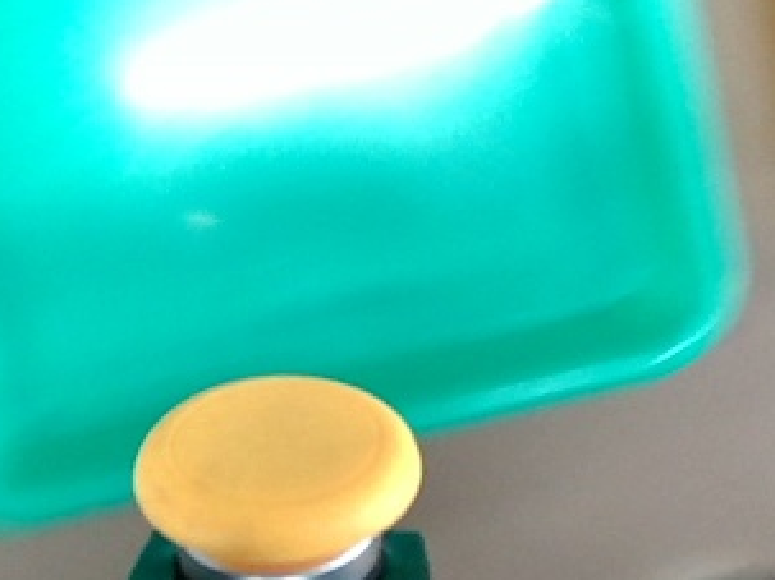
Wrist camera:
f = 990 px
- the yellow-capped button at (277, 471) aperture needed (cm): 3.9
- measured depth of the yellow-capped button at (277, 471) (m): 0.131
